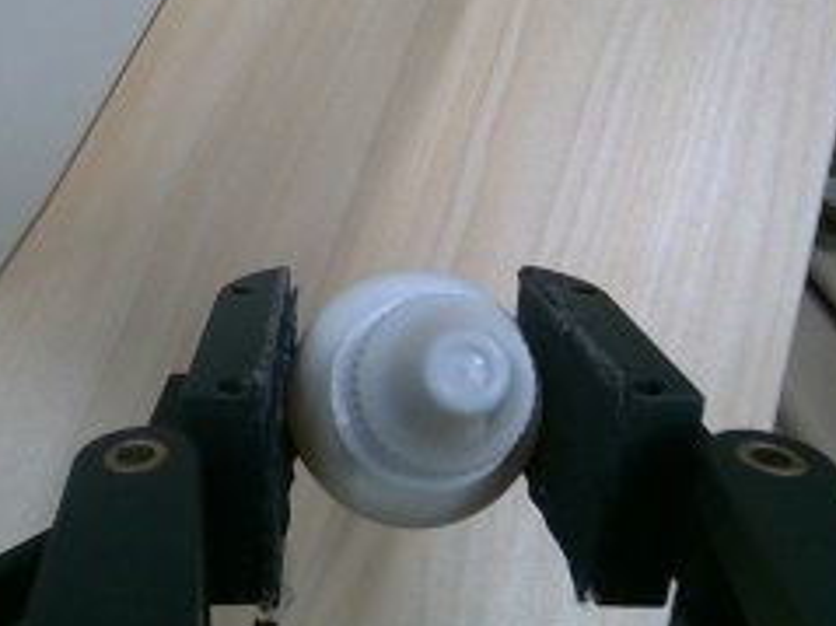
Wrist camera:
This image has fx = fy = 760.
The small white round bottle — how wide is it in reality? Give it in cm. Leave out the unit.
2.8
